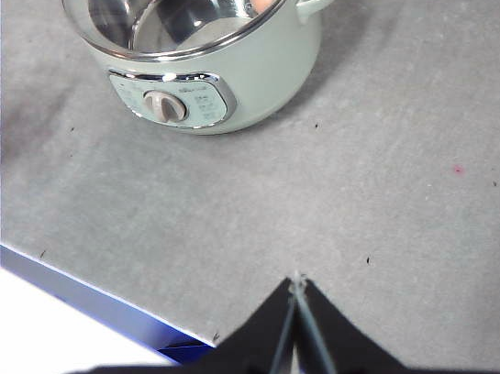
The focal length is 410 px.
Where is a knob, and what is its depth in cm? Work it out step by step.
Position in the image: (168, 109)
Edge pixels: (147, 106), (184, 106)
Apparent span = 184 - 147 = 37 px
True span: about 3.7 cm
Distance = focal length * true span / apparent span = 410 * 3.7 / 37 = 41.0 cm
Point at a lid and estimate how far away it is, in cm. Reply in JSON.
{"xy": [141, 24], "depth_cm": 46.2}
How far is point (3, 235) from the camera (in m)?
0.460
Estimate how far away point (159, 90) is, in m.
0.377
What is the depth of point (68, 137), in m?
0.500
